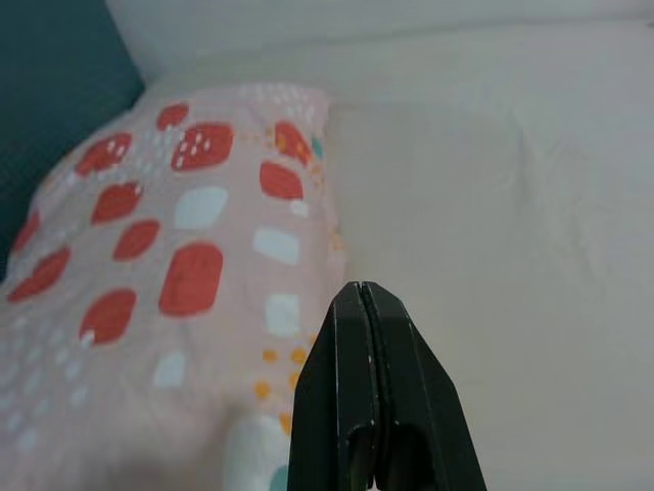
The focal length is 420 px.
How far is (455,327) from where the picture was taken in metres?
0.404

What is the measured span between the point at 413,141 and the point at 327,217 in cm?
23.3

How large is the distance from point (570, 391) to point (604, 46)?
0.739 metres

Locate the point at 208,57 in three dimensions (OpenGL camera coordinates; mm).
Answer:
(-250, 393, -885)

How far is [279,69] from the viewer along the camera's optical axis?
0.835 metres

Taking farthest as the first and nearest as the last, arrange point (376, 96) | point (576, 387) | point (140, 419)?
point (376, 96) > point (576, 387) > point (140, 419)

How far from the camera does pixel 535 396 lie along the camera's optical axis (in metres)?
0.360

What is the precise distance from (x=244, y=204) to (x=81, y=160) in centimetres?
22.4

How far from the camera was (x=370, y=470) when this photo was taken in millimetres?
70

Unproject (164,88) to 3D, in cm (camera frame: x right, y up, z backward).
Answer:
(-31.5, 30.0, -81.0)

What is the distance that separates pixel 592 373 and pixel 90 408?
0.410 m

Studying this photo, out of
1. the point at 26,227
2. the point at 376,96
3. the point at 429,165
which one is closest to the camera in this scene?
the point at 26,227

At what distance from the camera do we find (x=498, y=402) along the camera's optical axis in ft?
1.165

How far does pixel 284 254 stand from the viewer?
14.92 inches

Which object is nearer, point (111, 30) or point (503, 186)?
point (503, 186)

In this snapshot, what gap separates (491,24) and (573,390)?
802 mm

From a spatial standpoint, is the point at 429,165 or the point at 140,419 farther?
the point at 429,165

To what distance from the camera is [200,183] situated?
423 mm

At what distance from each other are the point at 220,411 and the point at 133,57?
0.841 m

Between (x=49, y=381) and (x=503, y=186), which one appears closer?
(x=49, y=381)

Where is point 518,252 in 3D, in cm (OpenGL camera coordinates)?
(21.7, -1.0, -47.0)

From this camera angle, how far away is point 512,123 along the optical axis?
2.122 feet

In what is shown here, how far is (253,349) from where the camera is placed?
313 mm
